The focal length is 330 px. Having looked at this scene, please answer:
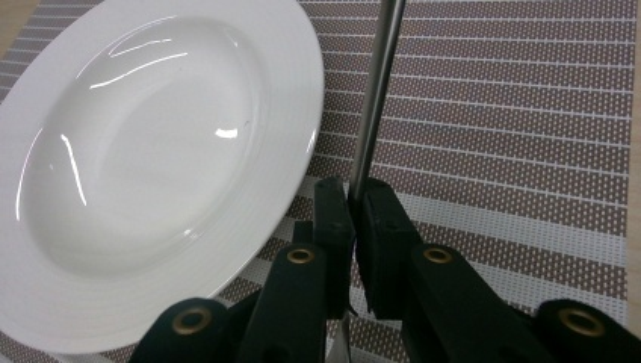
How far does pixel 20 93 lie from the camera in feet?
0.672

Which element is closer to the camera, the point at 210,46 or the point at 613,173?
the point at 613,173

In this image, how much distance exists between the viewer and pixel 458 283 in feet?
0.201

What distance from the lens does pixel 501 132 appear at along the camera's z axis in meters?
0.147

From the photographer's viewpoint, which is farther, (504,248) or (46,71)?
(46,71)

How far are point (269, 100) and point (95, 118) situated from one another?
0.134 metres

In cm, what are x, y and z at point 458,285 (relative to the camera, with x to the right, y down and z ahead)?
(2.6, 1.9, 6.1)

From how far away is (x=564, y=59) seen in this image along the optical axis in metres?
0.150

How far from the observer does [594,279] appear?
11.9 centimetres

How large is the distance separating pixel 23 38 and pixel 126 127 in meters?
0.198

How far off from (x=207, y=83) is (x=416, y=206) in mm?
140

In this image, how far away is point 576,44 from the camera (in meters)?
0.151

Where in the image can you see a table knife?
[375, 91]

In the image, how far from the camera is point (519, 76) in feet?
0.503

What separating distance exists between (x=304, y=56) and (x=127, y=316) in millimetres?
132

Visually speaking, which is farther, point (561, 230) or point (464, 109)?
point (464, 109)

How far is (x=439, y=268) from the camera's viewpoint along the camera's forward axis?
0.066 m

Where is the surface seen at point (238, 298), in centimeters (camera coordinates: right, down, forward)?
(-3.8, 5.5, 15.3)
